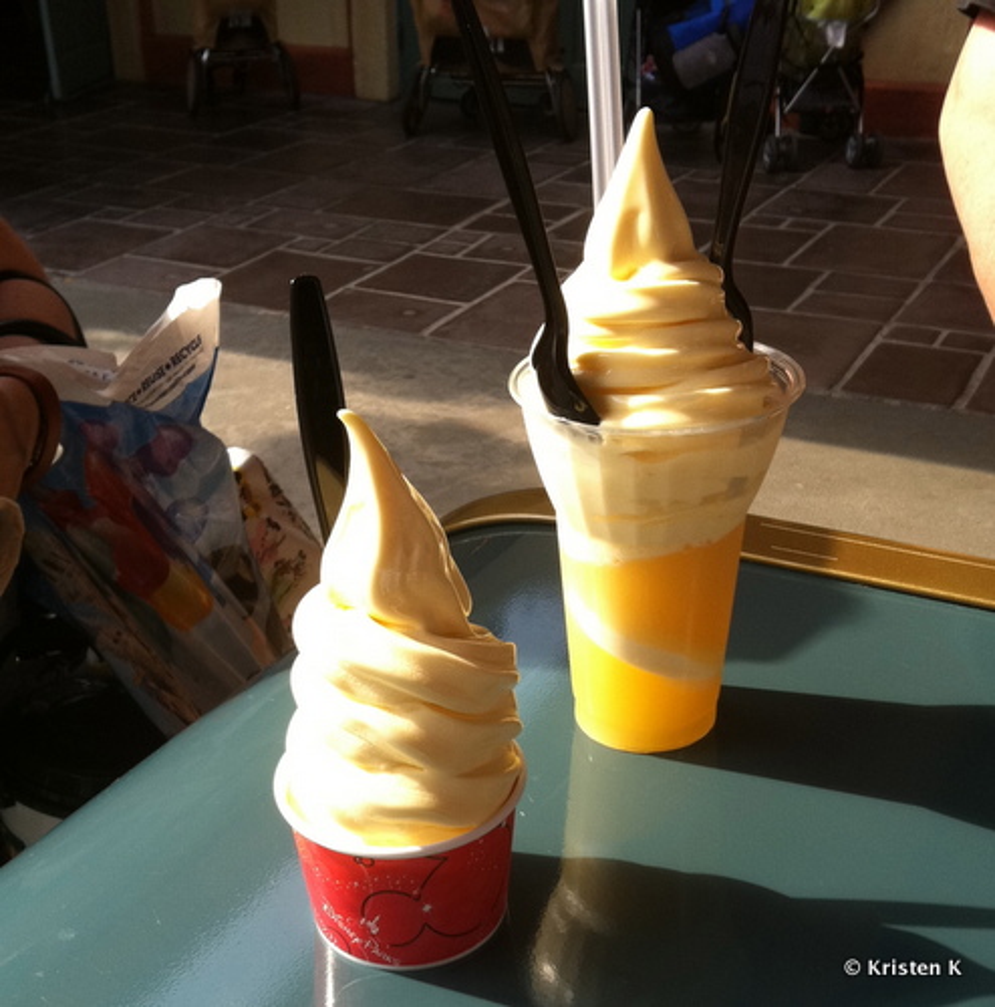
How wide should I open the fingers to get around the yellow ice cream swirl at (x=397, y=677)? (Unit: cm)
7.2 cm
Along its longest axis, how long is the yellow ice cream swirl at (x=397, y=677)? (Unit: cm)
13.9 cm
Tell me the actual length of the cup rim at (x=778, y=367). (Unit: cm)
10.5 cm
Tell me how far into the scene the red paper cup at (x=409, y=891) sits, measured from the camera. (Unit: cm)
67.5 cm
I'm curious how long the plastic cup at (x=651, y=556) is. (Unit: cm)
15.6 cm
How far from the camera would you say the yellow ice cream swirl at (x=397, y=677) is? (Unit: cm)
66.5 cm
